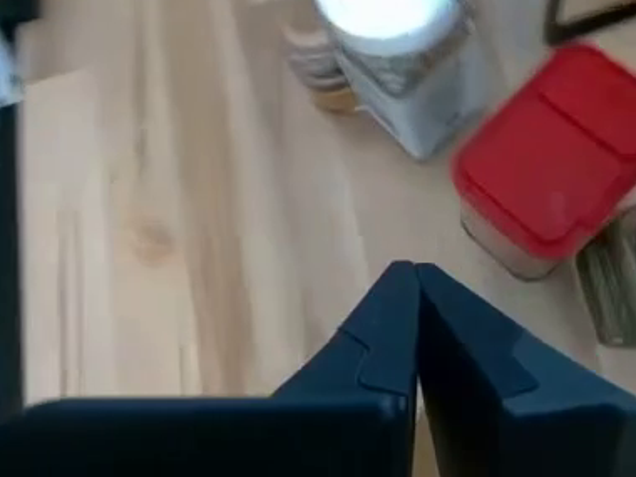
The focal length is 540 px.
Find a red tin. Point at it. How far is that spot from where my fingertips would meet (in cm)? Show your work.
Where the fingertips would meet: pixel (416, 283), depth ≈ 10.9 cm
Red tin: pixel (561, 149), depth ≈ 16.5 cm
Ahead = object depth − fingertip depth = 16.5 − 10.9 = 5.6 cm
Right of the fingertips ≈ 5.0 cm
Down from the fingertips ≈ -3.1 cm
Straight-line distance = √(ahead² + right² + down²) = √(5.6² + 5.0² + (-3.1)²) = 8.1 cm
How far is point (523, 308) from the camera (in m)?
0.235
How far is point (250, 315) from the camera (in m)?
0.259
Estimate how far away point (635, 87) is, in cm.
16.5
